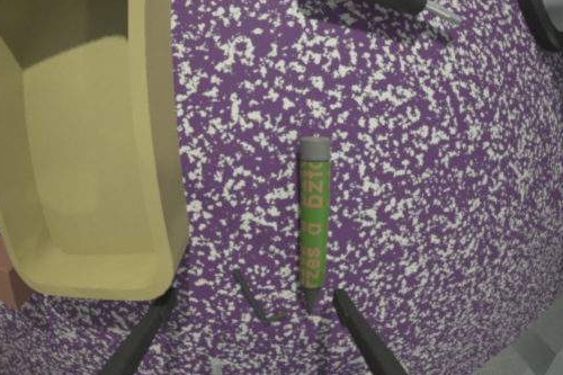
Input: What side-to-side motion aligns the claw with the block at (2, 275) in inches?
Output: I'd say 6.8 inches to the left.
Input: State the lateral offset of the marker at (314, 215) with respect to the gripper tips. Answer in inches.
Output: About 1.2 inches to the right, I think.
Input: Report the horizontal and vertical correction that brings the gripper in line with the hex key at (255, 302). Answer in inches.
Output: Go 0.0 inches to the right and 0.6 inches down.
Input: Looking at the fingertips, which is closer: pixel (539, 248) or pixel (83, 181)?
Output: The closer one is pixel (83, 181).
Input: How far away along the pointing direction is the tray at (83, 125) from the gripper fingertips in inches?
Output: 0.3 inches.
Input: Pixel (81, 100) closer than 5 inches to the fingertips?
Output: No
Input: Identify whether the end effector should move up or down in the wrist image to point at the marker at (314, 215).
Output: The gripper should go up.
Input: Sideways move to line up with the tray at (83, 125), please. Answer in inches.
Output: 3.8 inches to the left to line up with the tray at (83, 125).
